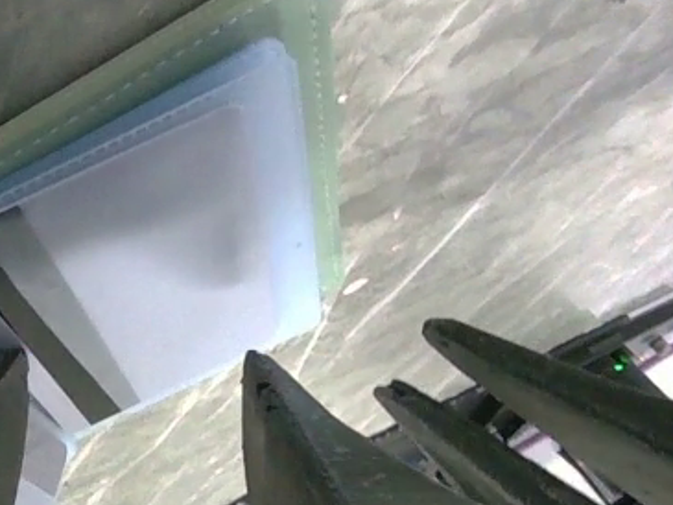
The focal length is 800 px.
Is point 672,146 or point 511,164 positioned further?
point 672,146

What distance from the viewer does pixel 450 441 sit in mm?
167

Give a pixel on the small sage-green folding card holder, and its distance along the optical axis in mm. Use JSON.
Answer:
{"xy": [321, 139], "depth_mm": 160}

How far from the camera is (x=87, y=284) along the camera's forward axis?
0.14m

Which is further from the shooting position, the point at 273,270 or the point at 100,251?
the point at 273,270

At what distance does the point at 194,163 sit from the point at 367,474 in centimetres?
6.2

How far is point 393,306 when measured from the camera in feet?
0.86

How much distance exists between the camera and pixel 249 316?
0.18 m

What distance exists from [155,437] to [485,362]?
0.10 metres

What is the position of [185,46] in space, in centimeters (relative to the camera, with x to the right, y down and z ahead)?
(-2.3, -3.1, 11.8)

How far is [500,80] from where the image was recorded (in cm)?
19.2

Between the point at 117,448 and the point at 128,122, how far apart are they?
12.4 centimetres

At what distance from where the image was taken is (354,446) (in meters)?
0.10

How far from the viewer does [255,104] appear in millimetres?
131

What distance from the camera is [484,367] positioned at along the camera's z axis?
177mm

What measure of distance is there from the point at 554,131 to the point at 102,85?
0.15 metres

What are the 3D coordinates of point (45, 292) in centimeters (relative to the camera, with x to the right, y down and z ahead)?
(-4.9, 0.7, 12.9)

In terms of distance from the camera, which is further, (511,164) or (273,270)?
(511,164)
